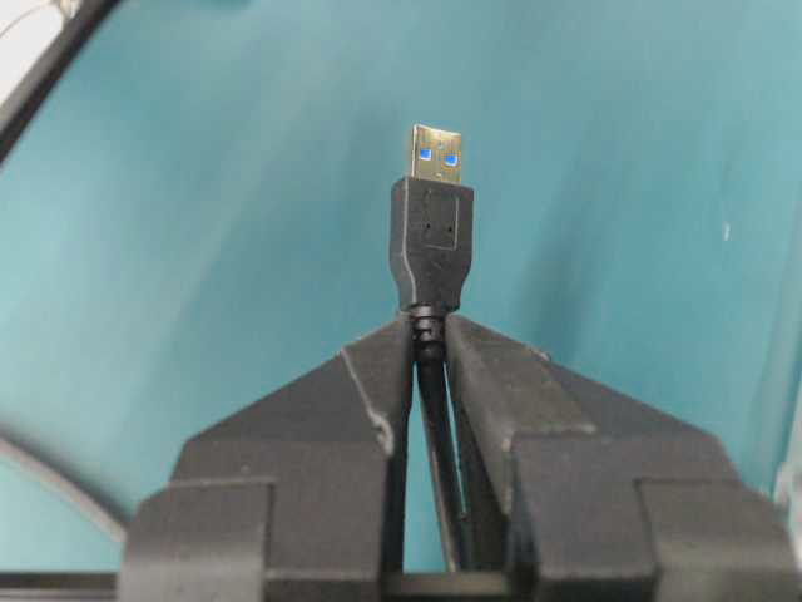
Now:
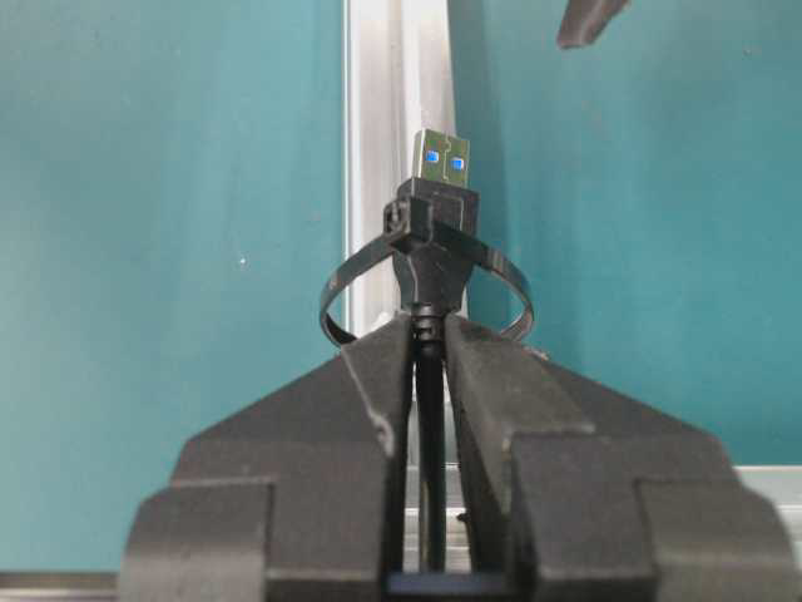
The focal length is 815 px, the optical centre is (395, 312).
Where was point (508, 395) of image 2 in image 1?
on the gripper
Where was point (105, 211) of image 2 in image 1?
[619, 131]
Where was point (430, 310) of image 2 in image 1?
moved
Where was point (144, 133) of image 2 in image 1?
[665, 67]
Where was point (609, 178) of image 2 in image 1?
out of view
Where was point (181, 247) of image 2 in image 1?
[682, 186]
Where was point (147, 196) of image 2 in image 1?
[658, 128]
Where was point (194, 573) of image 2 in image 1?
on the gripper
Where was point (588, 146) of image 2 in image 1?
out of view
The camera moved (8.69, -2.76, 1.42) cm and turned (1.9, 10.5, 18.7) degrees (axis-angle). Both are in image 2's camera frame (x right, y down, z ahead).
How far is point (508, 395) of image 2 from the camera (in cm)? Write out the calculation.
Same point in image 1: it moves with the camera, so can't triangulate
Estimated depth ≈ 9.8 cm
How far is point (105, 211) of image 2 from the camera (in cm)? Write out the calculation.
Same point in image 1: (619, 131)
Lens distortion: small
Without the rotation = (619, 131) rotated by (-1.9, -10.5, -18.7) degrees = (403, 127)
Shift in x = 403 - 105 = 298 px
Pixels from centre = 403 - 395 = 8 px
Depth = (focal length * move right - pixels from centre * move ahead) / shift = (815 * 8.69 - 8 * 1.42) / 298 = (7082.35 - 11.36) / 298 = 7070.99 / 298 = 23.7 cm
